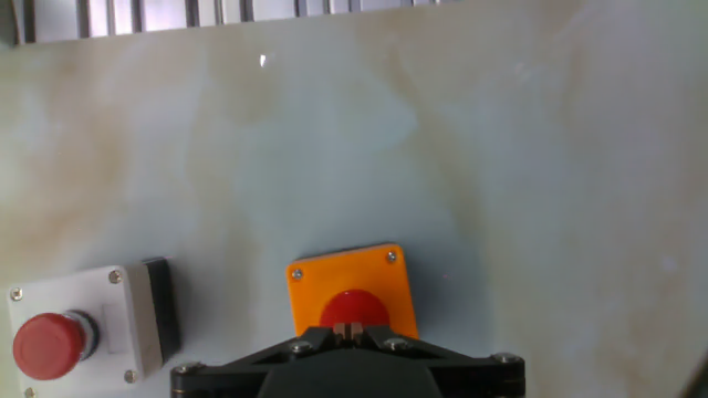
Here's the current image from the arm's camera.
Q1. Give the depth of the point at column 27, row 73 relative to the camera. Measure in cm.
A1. It's 36.5 cm away.

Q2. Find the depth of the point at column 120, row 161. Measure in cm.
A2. Estimated at 36.3 cm.

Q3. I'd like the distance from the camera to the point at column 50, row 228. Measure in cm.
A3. Approximately 36.0 cm.

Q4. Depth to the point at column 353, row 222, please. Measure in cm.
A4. 36.4 cm, roughly.

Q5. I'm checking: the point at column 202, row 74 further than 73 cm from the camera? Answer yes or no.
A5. no

